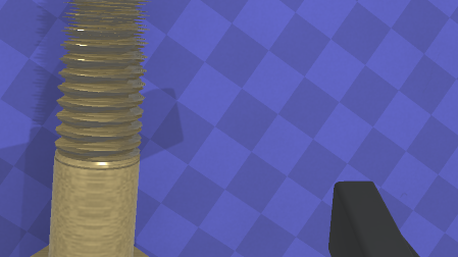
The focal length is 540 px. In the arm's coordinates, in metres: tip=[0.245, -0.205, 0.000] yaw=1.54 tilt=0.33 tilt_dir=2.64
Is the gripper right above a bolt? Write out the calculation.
Bolt: pixel (95, 176)
Going straight down, the gripper lands at: (131, 163)
Offset right in the image ≈ -0.008 m
Offset up in the image ≈ -0.001 m
Image right, in the arm's axes = (cos(yaw), sin(yaw)) = (cos(1.54), sin(1.54)) = (0.031, 1.000)
Image up, in the arm's axes = (-sin(yaw), cos(yaw)) = (-1.000, 0.031)
Move = offset right · image right + offset up · image up = -0.008 · (0.031, 1.000) + (-0.001) · (-1.000, 0.031) = (0.001, -0.008) m
Target = tip + move = (0.245, -0.205) + (0.001, -0.008) = (0.246, -0.213) m
Distance to move = √(0.001² + (-0.008)²) = 0.008 m
Lined up (within 0.02 m)? 0.008 < 0.02, so yes
